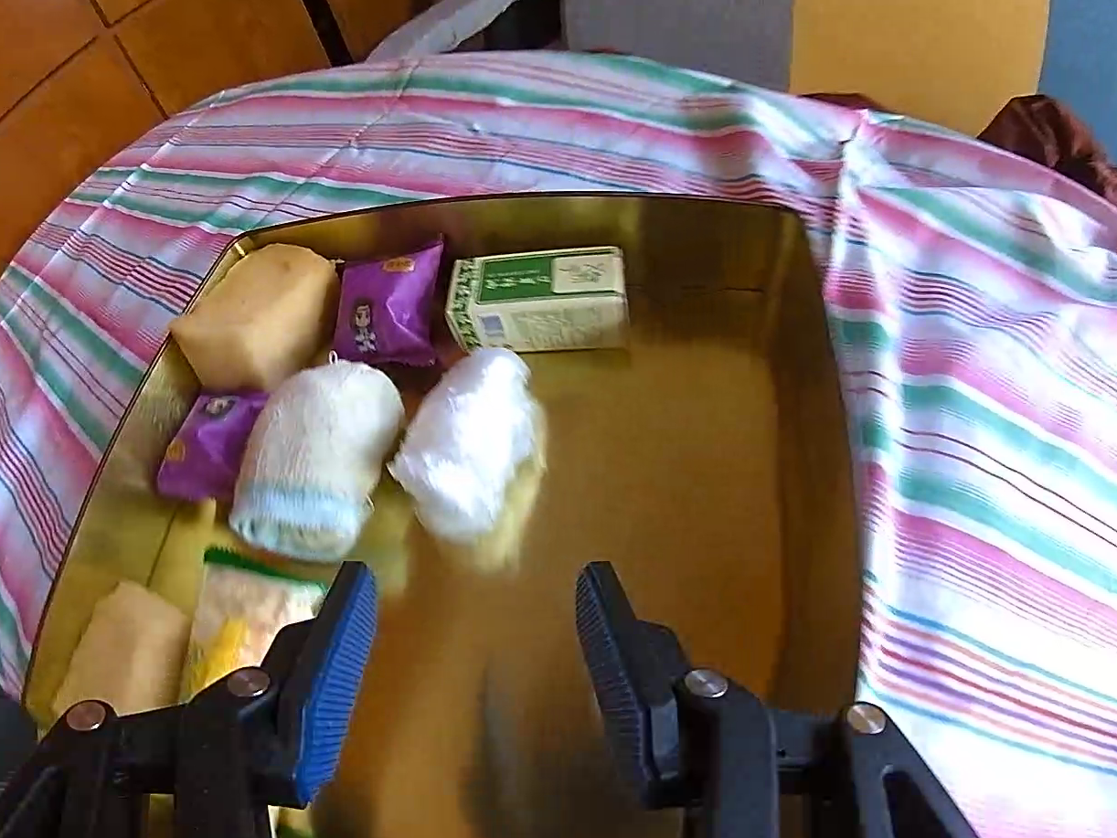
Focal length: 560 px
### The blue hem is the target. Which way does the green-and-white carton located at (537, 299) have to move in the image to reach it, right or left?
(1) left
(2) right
1

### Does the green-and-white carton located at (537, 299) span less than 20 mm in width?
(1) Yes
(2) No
2

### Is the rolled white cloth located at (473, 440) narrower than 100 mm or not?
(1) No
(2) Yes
2

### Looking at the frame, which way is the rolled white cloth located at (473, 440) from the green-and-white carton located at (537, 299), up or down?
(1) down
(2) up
1

